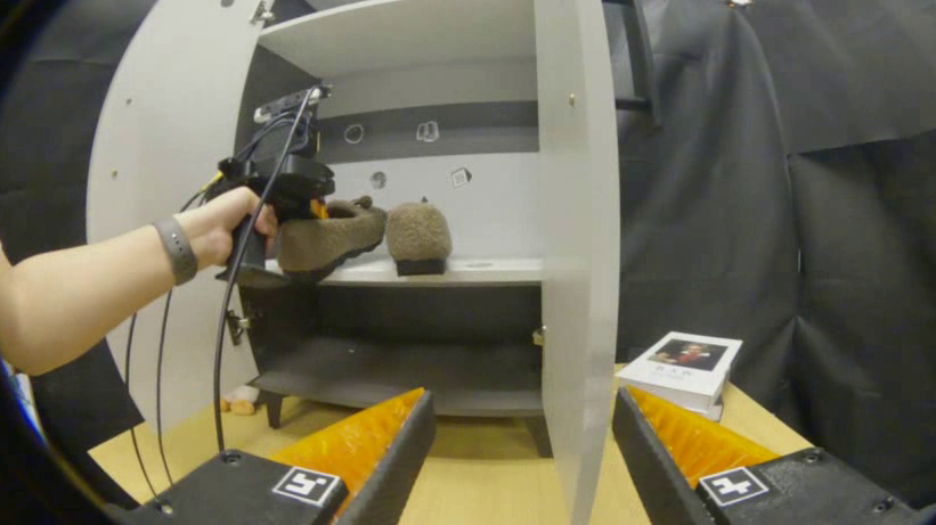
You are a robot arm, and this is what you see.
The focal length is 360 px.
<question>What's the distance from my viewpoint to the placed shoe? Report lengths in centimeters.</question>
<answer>36 centimeters from the camera.</answer>
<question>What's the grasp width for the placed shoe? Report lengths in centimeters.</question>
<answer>About 7 centimeters across.</answer>
